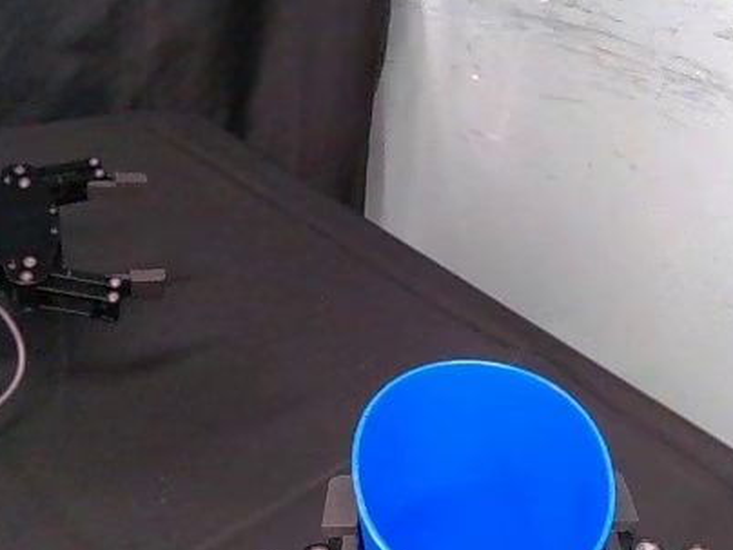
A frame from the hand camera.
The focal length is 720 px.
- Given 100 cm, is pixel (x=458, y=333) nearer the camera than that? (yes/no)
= yes
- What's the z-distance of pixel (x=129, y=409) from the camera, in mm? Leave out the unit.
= 444
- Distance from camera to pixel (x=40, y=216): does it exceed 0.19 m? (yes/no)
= yes
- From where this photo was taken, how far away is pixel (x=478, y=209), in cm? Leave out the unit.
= 94.9
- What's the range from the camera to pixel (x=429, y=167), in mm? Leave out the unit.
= 1007
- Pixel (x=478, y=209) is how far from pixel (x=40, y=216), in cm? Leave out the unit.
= 63.5
